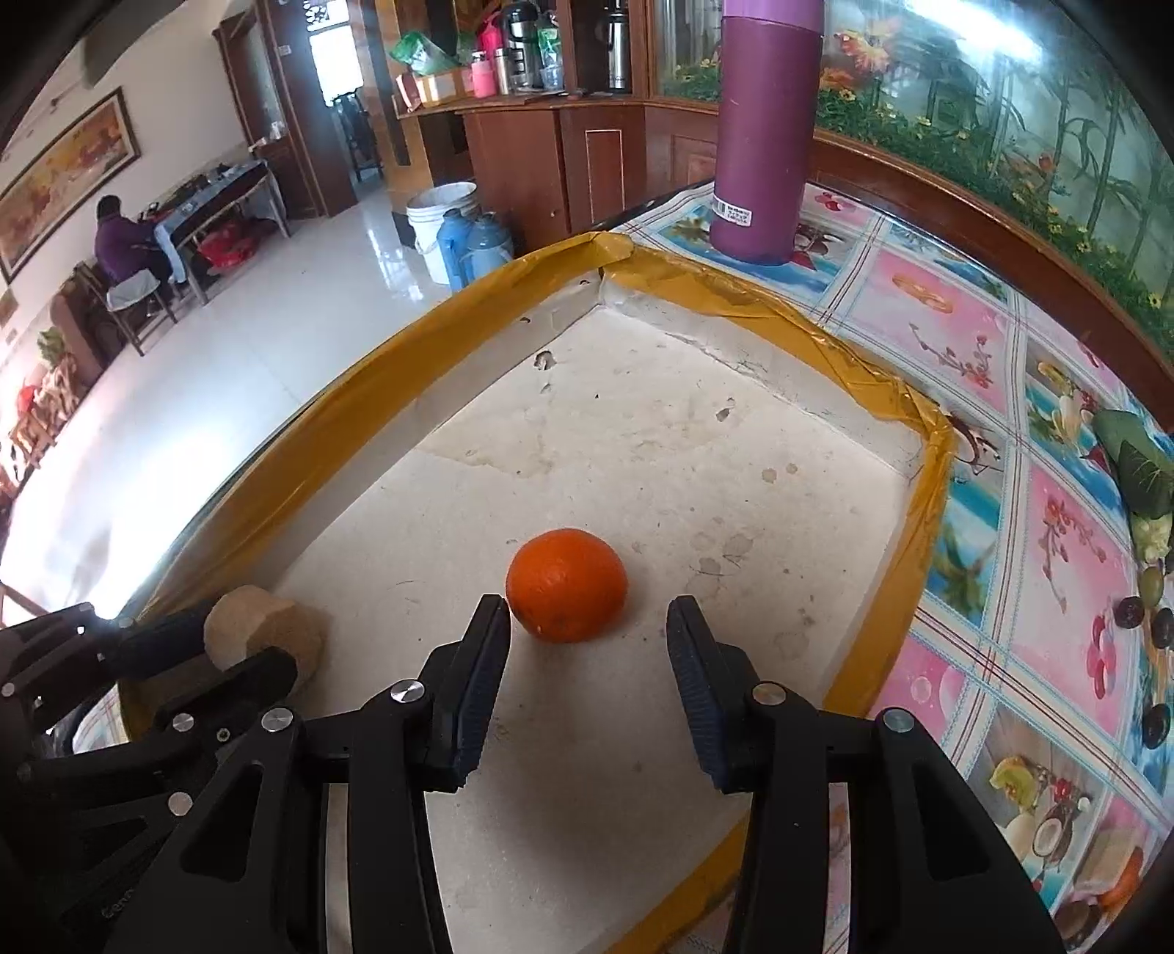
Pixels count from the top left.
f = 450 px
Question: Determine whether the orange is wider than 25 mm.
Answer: yes

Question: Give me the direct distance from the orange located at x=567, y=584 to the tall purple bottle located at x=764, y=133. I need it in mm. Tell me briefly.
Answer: Around 274 mm.

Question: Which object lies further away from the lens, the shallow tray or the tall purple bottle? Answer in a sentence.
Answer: The tall purple bottle is further.

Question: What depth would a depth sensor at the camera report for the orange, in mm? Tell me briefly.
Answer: 125 mm.

